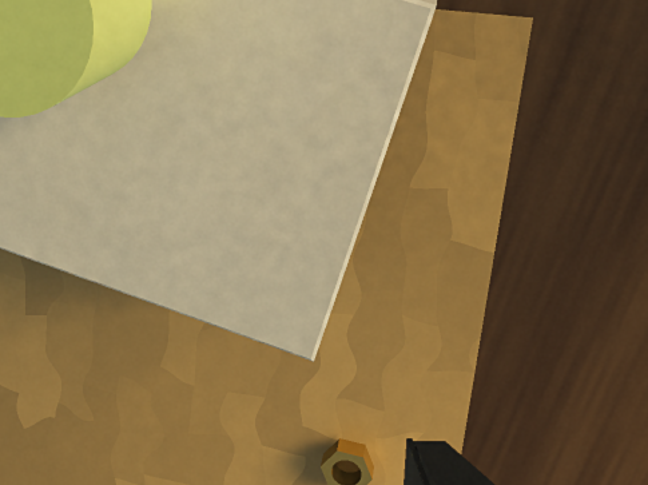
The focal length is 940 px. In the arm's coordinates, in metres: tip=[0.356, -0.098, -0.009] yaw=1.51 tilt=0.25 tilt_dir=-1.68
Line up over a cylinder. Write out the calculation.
Cylinder: pixel (30, 11)
Going straight down, the gripper lands at: (235, 290)
Error right in the picture ≈ -0.029 m
Error up in the picture ≈ 0.063 m
Picture right, in the arm's axes = (cos(yaw), sin(yaw)) = (cos(1.51), sin(1.51)) = (0.061, 0.998)
Picture up, in the arm's axes = (-sin(yaw), cos(yaw)) = (-0.998, 0.061)
Move = error right × picture right + error up × picture up = -0.029 × (0.061, 0.998) + 0.063 × (-0.998, 0.061) = (-0.065, -0.025) m
Target = tip + move = (0.356, -0.098) + (-0.065, -0.025) = (0.291, -0.123) m
Length of the move = √((-0.065)² + (-0.025)²) = 0.070 m
Lined up already (within 0.02 m)? 0.070 ≥ 0.02, so no
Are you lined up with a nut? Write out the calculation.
Nut: pixel (342, 477)
Going straight down, the gripper lands at: (235, 290)
Error right in the picture ≈ 0.020 m
Error up in the picture ≈ -0.079 m
Picture right, in the arm's axes = (cos(yaw), sin(yaw)) = (cos(1.51), sin(1.51)) = (0.061, 0.998)
Picture up, in the arm's axes = (-sin(yaw), cos(yaw)) = (-0.998, 0.061)
Move = error right × picture right + error up × picture up = 0.020 × (0.061, 0.998) + (-0.079) × (-0.998, 0.061) = (0.080, 0.015) m
Target = tip + move = (0.356, -0.098) + (0.080, 0.015) = (0.436, -0.083) m
Length of the move = √(0.080² + 0.015²) = 0.081 m
Lined up (within 0.02 m)? 0.081 ≥ 0.02, so no
